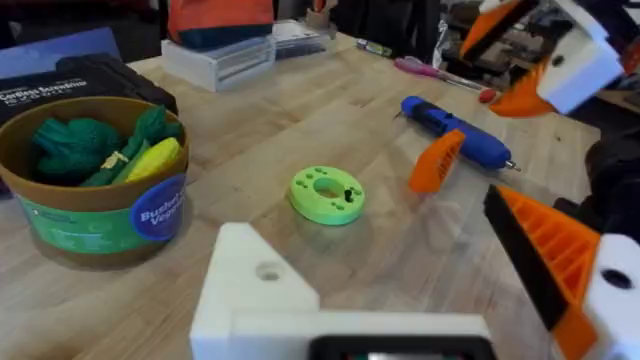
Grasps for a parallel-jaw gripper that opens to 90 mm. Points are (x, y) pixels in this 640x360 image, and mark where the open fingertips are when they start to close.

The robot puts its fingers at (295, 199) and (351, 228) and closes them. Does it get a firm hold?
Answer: No

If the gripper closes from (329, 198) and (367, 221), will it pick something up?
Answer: Yes

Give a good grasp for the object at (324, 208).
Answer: [[317, 236], [327, 193]]

